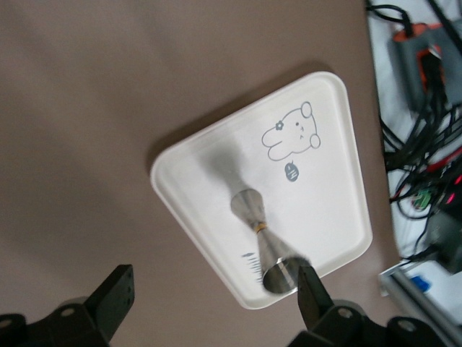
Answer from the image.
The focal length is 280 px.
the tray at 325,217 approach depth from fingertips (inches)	8.7
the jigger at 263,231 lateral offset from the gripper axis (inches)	right by 1.5
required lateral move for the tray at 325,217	right
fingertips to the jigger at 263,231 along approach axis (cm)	11.1
